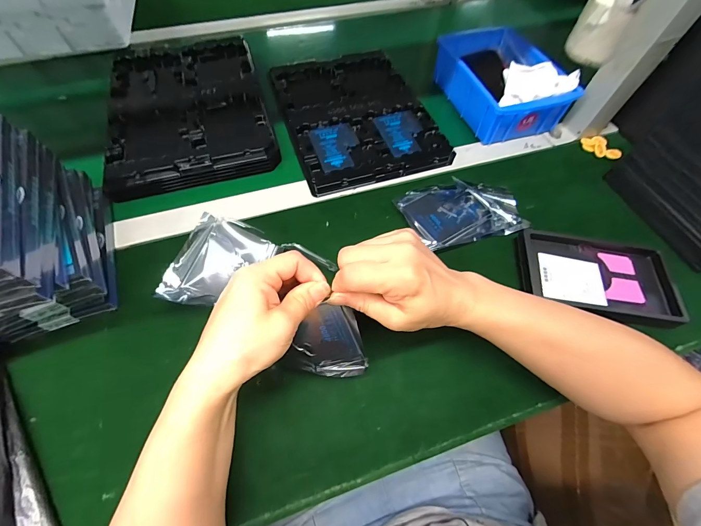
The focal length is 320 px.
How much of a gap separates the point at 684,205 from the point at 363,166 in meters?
0.383

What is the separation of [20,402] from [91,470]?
0.316 feet

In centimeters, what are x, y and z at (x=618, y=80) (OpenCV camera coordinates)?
(35.2, -23.9, 41.7)

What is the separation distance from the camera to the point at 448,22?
745 mm

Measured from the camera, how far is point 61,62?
1.914 ft

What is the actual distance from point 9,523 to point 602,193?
0.715 m

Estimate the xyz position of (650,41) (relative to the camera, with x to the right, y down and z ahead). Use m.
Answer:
(0.354, -0.261, 0.375)

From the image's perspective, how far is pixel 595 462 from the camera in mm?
431

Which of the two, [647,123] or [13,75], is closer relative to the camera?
[647,123]

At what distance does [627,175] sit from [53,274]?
2.142 feet

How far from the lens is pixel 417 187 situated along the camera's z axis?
419 mm

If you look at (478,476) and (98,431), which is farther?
(478,476)

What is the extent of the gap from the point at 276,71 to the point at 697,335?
0.652m

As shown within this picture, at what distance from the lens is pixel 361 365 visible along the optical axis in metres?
0.290

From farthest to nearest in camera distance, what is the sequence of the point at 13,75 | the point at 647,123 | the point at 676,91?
1. the point at 13,75
2. the point at 647,123
3. the point at 676,91

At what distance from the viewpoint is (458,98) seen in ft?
1.645

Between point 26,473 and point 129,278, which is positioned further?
point 129,278

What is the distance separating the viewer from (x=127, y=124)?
1.481 feet

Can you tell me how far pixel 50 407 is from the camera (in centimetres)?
28.8

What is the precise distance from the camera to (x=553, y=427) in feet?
1.710

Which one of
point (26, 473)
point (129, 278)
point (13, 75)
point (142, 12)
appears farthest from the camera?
point (142, 12)

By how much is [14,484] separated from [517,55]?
0.801 m

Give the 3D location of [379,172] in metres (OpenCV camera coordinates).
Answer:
(0.040, -0.124, 0.434)
